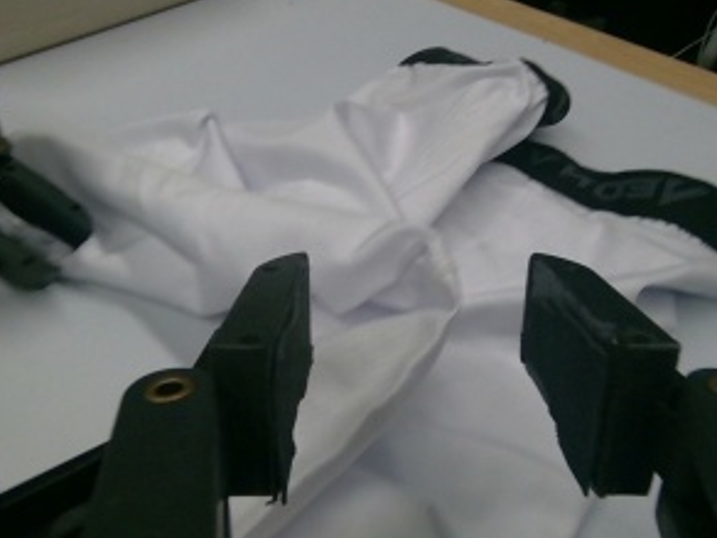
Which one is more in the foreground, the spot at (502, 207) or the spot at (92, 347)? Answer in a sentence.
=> The spot at (502, 207) and the spot at (92, 347) differ in depth, and the closer of them is the spot at (92, 347).
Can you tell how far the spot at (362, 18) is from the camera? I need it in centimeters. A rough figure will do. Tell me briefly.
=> The camera depth at the spot at (362, 18) is 41 cm.
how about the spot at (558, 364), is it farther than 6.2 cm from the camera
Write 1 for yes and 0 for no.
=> 1
